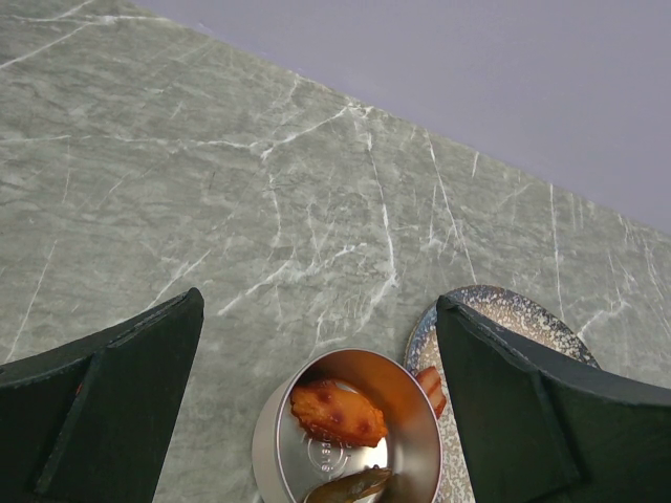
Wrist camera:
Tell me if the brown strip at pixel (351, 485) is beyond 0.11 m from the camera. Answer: Yes
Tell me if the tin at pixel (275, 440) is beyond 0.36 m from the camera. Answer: No
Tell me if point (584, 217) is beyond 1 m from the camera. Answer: No
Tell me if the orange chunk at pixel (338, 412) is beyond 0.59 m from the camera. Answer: No
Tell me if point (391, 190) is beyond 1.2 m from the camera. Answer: No
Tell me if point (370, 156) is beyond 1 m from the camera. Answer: No
